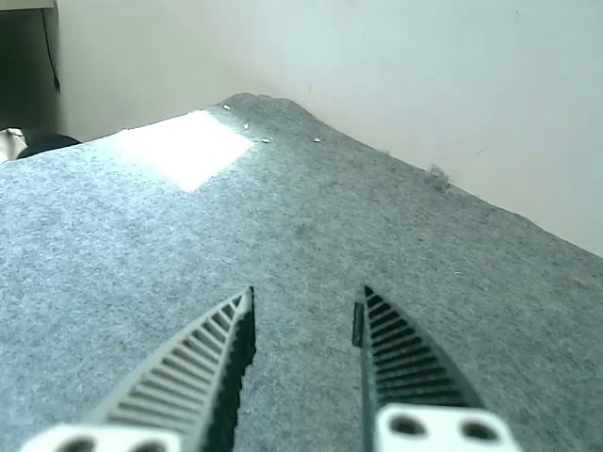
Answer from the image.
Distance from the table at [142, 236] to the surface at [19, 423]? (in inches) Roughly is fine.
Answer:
6 in
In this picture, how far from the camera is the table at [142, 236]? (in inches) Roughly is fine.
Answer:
14 in
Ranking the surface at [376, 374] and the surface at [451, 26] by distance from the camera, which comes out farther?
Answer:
the surface at [451, 26]
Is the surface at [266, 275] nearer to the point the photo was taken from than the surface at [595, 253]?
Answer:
yes
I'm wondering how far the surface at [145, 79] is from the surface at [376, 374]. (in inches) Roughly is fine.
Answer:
33 in
